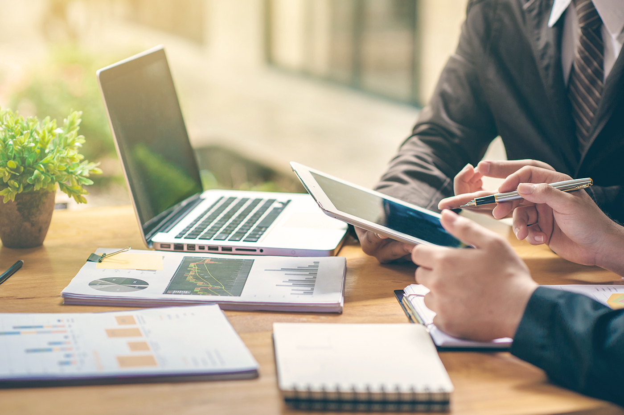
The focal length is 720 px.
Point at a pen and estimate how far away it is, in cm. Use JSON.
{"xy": [518, 197], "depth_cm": 75.2}
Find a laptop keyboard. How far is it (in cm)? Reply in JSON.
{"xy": [234, 225], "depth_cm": 82.4}
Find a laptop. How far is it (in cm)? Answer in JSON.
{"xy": [181, 179], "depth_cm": 89.5}
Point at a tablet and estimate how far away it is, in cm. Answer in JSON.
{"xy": [374, 210], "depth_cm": 75.0}
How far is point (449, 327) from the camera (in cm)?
61.5
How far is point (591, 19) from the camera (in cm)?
87.9
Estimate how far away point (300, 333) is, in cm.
61.1
